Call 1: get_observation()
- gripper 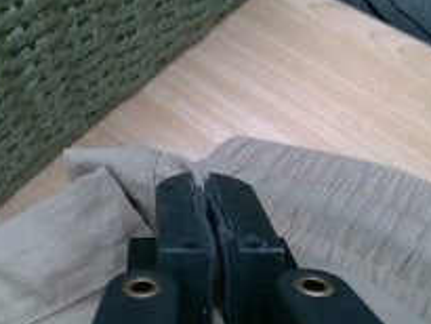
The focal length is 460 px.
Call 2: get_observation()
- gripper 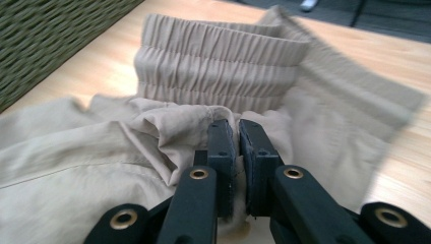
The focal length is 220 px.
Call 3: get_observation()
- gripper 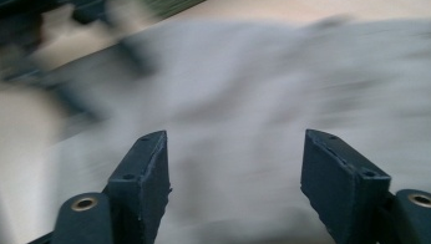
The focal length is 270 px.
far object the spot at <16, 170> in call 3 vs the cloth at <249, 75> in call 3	The cloth at <249, 75> in call 3
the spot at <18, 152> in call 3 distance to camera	0.219 meters
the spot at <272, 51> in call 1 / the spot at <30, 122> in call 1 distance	0.153 meters
